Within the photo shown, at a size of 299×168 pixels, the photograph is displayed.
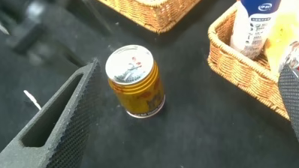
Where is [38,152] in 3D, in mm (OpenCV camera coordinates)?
(-35, 22, 80)

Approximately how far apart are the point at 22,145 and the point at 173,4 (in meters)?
0.38

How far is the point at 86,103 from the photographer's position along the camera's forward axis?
108 millimetres

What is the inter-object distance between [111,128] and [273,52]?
25.9 centimetres

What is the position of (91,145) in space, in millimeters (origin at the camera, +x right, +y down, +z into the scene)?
(-81, 88, 354)

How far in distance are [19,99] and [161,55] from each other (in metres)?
0.24

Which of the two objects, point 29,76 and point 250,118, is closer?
point 250,118

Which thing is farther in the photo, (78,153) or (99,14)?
(99,14)

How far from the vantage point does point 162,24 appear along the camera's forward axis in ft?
1.41

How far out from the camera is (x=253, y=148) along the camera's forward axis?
306 mm

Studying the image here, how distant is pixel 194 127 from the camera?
33.8 cm

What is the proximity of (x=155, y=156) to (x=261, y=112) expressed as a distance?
0.16 metres

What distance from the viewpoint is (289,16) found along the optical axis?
0.33 m

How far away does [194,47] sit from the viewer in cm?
41.3

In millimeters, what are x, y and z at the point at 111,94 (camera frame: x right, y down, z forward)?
(-60, 17, 394)

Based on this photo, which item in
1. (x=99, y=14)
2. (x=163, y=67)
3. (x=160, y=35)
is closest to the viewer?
(x=163, y=67)

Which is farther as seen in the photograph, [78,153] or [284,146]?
[284,146]

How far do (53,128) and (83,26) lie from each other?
0.43 m

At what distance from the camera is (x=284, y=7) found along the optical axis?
1.112ft

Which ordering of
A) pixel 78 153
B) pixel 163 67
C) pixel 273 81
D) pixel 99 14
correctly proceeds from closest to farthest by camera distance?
pixel 78 153, pixel 273 81, pixel 163 67, pixel 99 14

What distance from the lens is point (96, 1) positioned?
1.717 feet

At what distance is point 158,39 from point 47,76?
0.20 meters

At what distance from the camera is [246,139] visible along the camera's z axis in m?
0.31
